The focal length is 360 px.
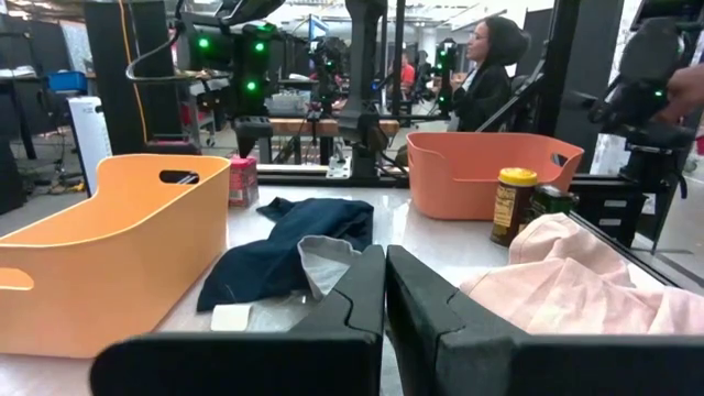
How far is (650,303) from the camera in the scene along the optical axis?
30.7 cm

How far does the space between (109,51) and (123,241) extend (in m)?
3.963

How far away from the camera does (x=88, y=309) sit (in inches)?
10.55

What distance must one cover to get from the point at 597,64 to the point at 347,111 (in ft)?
9.216

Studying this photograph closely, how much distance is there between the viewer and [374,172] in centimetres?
77.0

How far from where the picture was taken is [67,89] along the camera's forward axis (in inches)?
129.49

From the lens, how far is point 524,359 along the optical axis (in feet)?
0.121

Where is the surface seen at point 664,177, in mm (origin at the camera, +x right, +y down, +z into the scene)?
(663, -51, 752)

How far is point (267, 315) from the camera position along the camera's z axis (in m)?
0.362

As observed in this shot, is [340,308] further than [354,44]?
No

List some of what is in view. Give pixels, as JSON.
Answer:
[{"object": "person", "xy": [483, 66]}]

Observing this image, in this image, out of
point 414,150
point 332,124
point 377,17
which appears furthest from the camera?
point 332,124

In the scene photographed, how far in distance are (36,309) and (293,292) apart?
8.52 inches

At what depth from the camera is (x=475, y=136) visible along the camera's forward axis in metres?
0.703

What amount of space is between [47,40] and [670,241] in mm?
5847

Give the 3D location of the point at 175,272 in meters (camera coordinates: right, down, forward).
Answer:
(-0.181, 0.072, 0.358)

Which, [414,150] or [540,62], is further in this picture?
[540,62]

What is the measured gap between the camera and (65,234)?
411 mm
